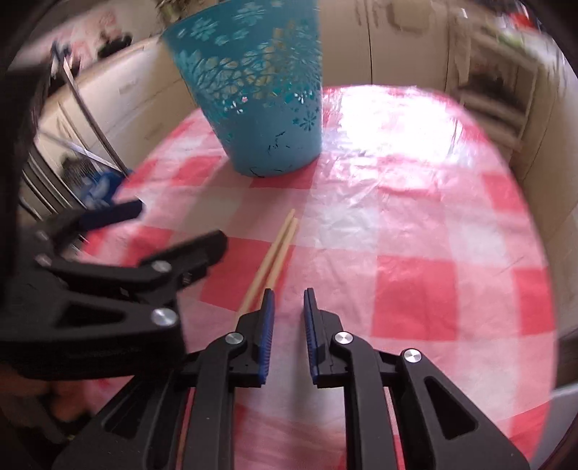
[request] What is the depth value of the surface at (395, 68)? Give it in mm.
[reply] 699 mm
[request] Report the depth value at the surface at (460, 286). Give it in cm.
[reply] 11.1 cm
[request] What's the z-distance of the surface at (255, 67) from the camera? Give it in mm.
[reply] 111 mm
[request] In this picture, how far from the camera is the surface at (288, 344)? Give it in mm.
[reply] 116 mm
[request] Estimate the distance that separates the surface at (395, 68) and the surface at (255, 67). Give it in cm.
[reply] 103.1 cm
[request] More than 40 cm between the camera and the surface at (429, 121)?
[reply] No
